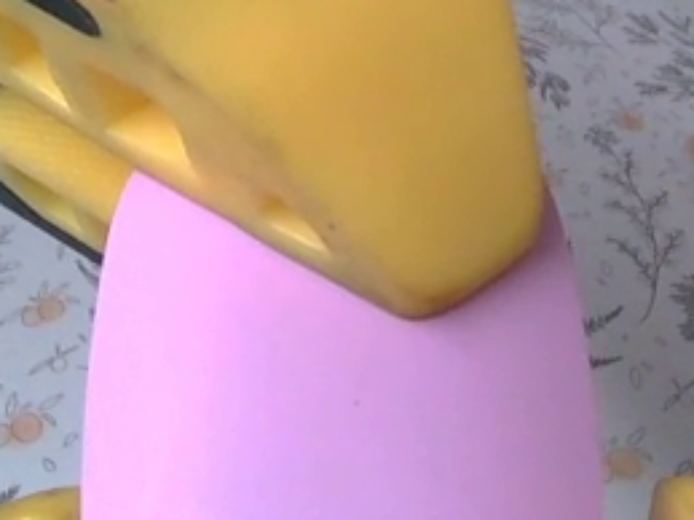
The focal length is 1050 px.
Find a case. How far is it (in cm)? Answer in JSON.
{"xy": [314, 403], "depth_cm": 7.9}
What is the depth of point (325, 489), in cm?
7.6
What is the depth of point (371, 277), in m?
0.080
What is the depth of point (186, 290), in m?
0.084
